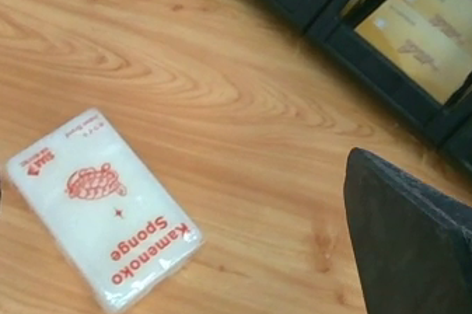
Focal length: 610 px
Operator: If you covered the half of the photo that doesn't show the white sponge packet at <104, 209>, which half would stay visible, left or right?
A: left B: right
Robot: A
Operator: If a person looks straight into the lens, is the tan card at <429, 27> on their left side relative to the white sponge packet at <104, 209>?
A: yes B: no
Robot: A
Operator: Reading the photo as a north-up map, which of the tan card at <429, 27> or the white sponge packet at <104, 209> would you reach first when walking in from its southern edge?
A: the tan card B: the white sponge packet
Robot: B
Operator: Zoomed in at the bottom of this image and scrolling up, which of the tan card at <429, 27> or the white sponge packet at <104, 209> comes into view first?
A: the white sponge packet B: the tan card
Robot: A
